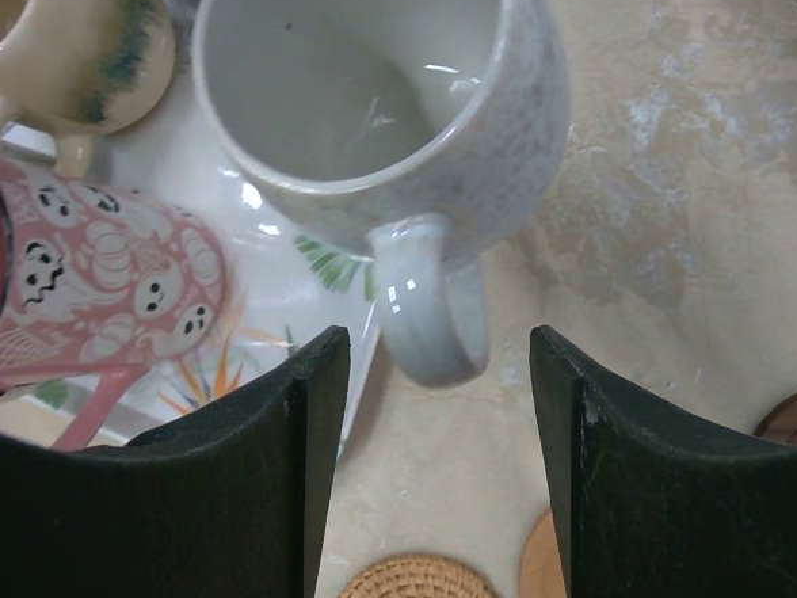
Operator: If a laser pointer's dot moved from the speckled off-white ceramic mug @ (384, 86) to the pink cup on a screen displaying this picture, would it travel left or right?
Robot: left
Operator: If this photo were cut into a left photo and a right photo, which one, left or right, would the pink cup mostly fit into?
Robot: left
